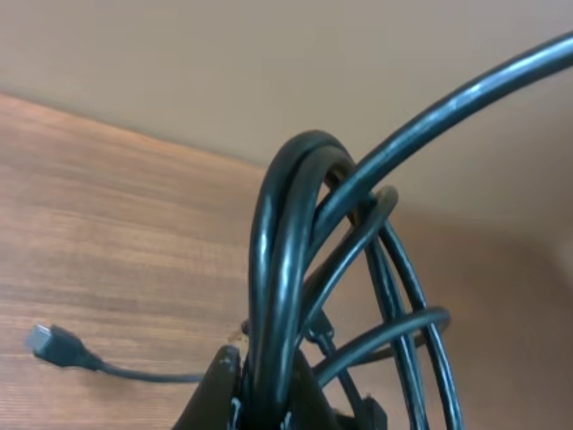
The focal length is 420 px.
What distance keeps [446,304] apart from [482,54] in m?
0.327

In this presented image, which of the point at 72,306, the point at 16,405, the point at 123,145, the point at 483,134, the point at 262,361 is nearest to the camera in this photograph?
the point at 262,361

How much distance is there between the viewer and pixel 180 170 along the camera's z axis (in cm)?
50.0

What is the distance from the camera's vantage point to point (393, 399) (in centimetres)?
46.1

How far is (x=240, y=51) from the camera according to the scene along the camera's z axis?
1.437 feet

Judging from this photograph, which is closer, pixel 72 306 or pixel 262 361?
pixel 262 361

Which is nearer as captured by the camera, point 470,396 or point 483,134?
point 470,396

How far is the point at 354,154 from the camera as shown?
1.907 feet

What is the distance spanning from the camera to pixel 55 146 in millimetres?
432

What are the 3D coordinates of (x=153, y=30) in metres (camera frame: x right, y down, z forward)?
(-0.132, -0.181, 0.408)

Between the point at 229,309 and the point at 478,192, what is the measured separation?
46.2 cm

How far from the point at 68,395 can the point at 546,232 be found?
2.702 ft

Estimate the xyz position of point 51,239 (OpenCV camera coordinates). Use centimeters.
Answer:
(-21.6, 2.2, 37.3)

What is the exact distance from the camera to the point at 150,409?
0.333 metres

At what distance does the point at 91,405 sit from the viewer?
313mm

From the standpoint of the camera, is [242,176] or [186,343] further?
[242,176]

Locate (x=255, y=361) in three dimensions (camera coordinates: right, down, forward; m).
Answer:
(-0.006, 0.027, 0.076)

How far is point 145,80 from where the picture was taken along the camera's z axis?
0.450m

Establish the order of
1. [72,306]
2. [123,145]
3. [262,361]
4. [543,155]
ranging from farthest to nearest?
1. [543,155]
2. [123,145]
3. [72,306]
4. [262,361]

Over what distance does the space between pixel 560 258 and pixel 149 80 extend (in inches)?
32.27

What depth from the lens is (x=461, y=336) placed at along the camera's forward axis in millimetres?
579

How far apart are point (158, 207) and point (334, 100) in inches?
9.38

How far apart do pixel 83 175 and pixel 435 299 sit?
0.478 m
